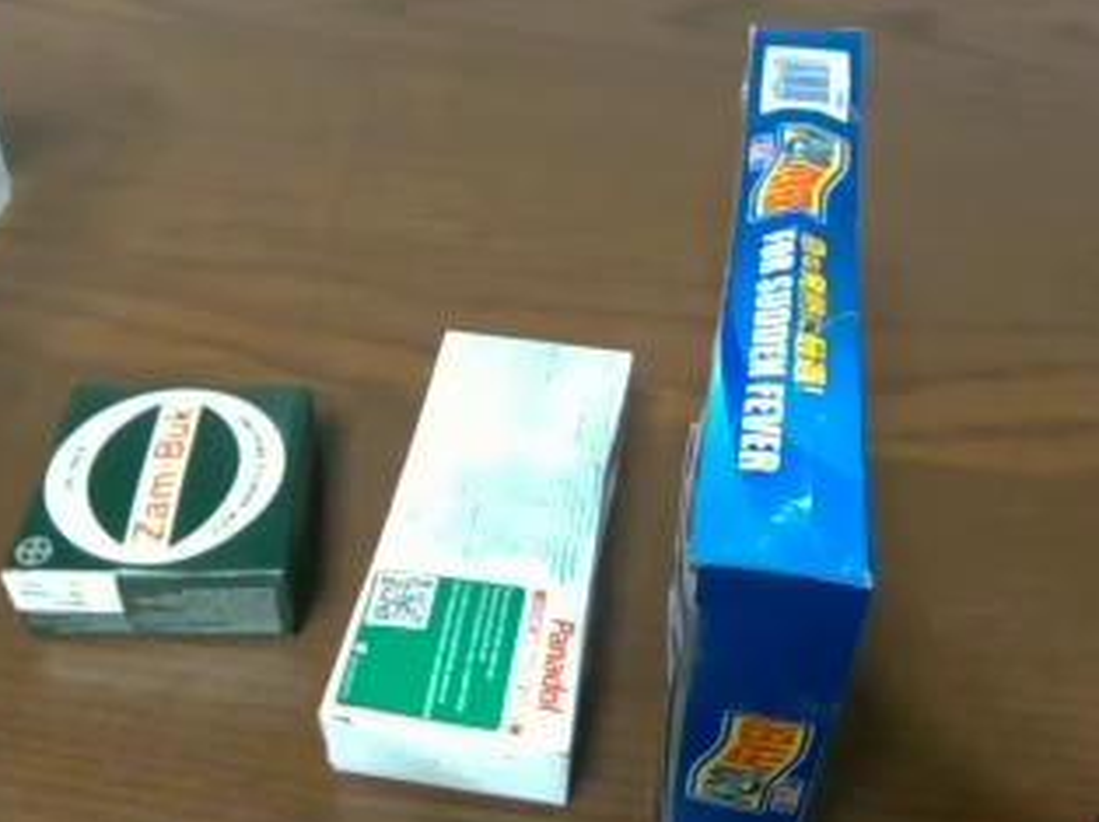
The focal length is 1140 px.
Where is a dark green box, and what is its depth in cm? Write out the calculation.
Position in the image: (162, 529)
Opposite edges: (34, 507), (311, 513)
Span in the image = sqrt((311 - 34)**2 + (513 - 507)**2) = 277 px
Real span ~ 6.3 cm
Depth = focal length * real span / span in the image = 1140 * 6.3 / 277 = 25.9 cm
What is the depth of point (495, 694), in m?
0.230
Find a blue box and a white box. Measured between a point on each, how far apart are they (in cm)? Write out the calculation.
Blue box: pixel (771, 550), depth ~ 15.2 cm
White box: pixel (453, 697), depth ~ 23.0 cm
Gap across the image ~ 5.7 cm
Depth gap = 23.0 - 15.2 = 7.8 cm
Straight-line distance = sqrt(gap across the image**2 + depth gap**2) = sqrt(5.7**2 + 7.8**2) = 9.7 cm
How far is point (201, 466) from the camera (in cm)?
27.0
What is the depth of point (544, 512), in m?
0.260
